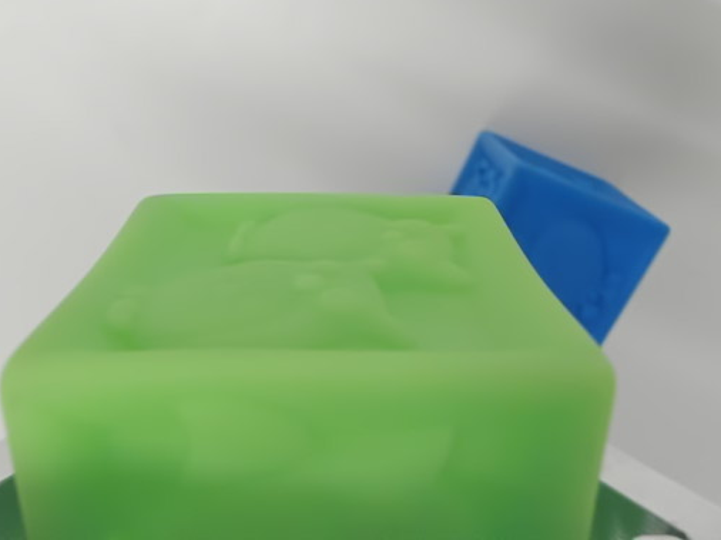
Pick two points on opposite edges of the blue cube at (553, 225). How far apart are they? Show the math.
Real size ≈ 7.1 cm
Edges: (466, 163), (636, 285)
Size in the image = √((636 − 466)² + (285 − 163)²) = 209 px
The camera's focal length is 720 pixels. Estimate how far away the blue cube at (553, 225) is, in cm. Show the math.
Depth = focal length × real size ÷ size in the image = 720 × 7.1 ÷ 209 = 24.5 cm
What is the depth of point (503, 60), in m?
0.262
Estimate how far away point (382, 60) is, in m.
0.262
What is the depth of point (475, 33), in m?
0.259
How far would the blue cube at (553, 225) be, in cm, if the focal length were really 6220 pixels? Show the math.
Depth = focal length × real size ÷ size in the image = 6220 × 7.1 ÷ 209 = 211.3 cm
